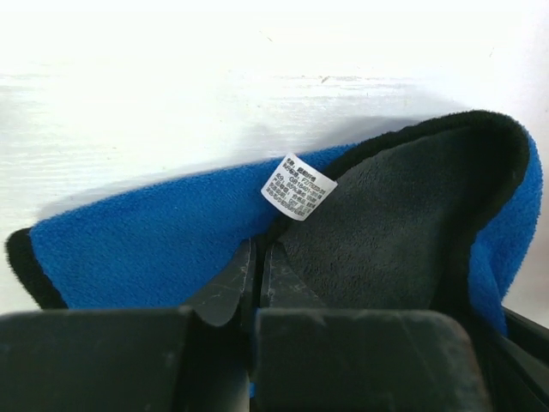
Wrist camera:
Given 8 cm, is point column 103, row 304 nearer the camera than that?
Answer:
No
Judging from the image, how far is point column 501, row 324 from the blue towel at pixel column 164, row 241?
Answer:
Approximately 15.3 cm
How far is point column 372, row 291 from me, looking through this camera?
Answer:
Approximately 16.7 cm
